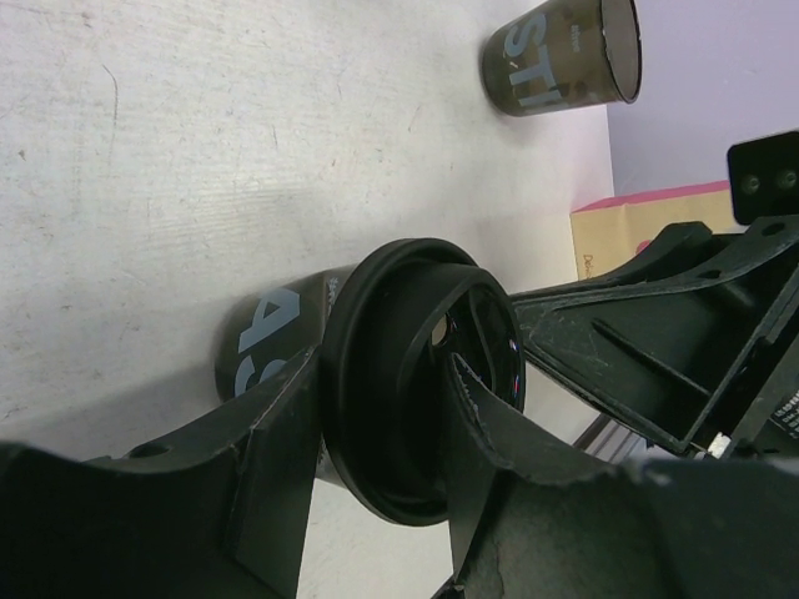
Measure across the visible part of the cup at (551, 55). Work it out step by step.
Physical span ≈ 11.6 cm
Opposite edges: (482, 64), (639, 45)
Apparent span = √((639 − 482)² + (64 − 45)²) = 158 px
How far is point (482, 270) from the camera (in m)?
0.15
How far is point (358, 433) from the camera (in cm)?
13.7
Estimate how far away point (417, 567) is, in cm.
30.0
